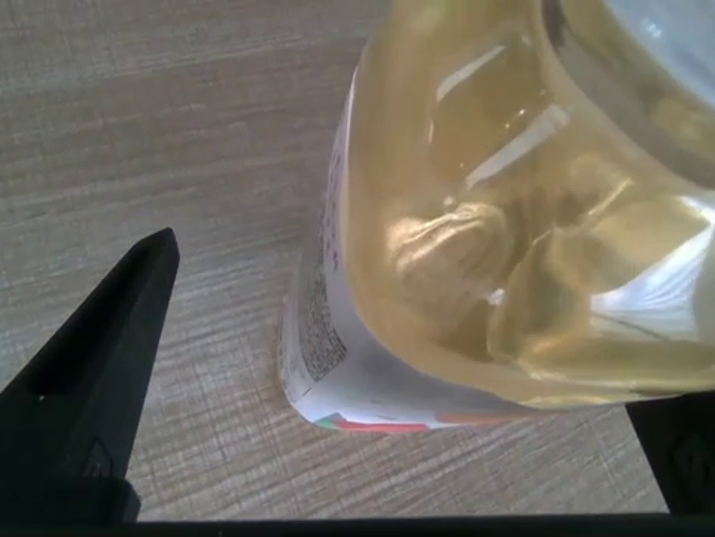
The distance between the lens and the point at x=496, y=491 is 7.7 inches.
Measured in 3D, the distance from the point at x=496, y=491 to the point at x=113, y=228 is 7.3 inches.
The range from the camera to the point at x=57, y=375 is 3.0 inches.
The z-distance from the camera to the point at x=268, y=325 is 7.7 inches.
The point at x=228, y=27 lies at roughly 9.2 inches from the camera.
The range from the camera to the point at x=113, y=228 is 7.4 inches.
